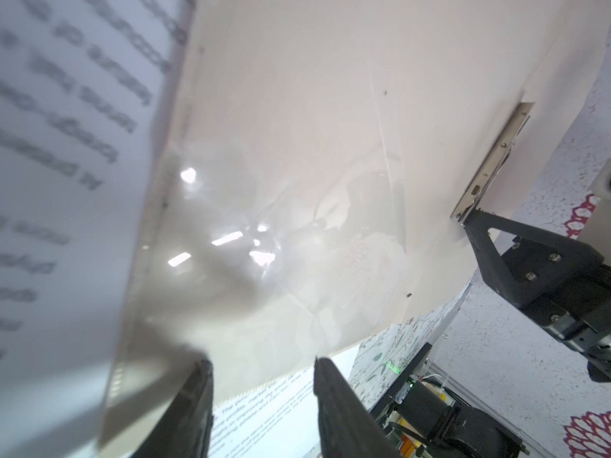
Input: Tell me how far into the scene the spot at pixel 213,284 sits, measured from the camera.
a: 10.8 cm
b: 7.6 cm
Output: b: 7.6 cm
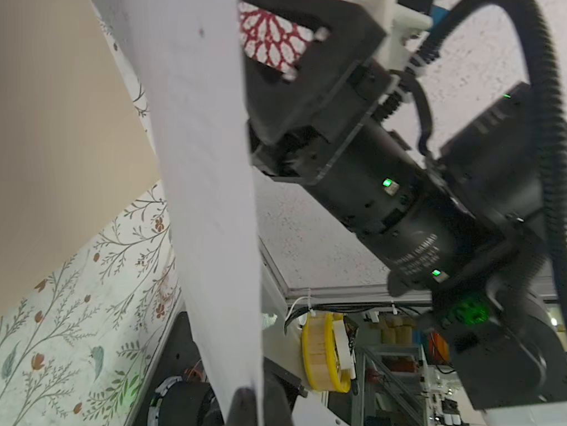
Input: Tell me how far into the scene the spot at pixel 30,211 sits, measured from the camera.
a: 29.8 cm
b: 5.5 cm
c: 17.0 cm
d: 9.7 cm
Output: a: 29.8 cm
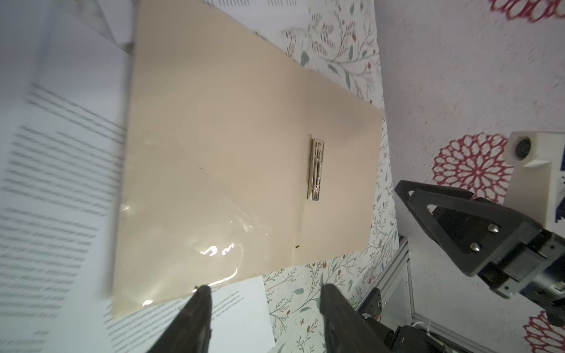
Input: Tell me how far into the scene the spot at pixel 408,62 sits, measured from the camera.
a: 53.2 cm
b: 28.1 cm
Output: a: 53.2 cm
